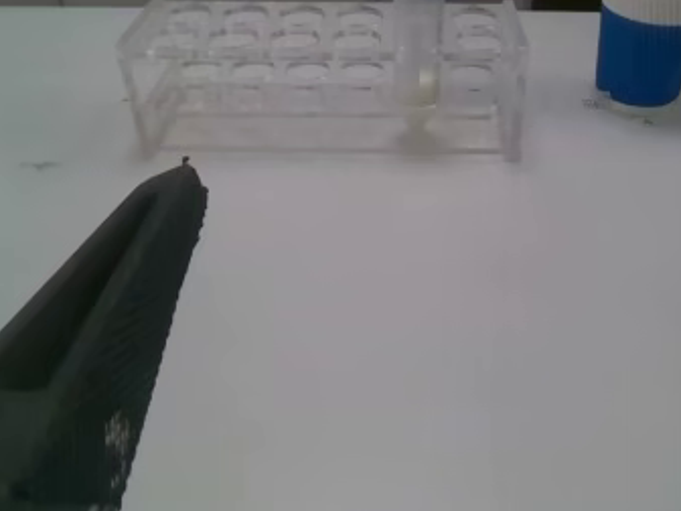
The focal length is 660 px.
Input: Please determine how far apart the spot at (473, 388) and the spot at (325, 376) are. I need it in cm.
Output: 6.5 cm
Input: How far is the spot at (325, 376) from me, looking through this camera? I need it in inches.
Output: 11.5 in
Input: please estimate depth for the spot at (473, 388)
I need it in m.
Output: 0.282 m
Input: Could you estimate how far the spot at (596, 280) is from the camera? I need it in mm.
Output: 324 mm
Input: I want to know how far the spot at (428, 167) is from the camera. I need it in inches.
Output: 15.8 in
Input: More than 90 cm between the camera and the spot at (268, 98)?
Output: No
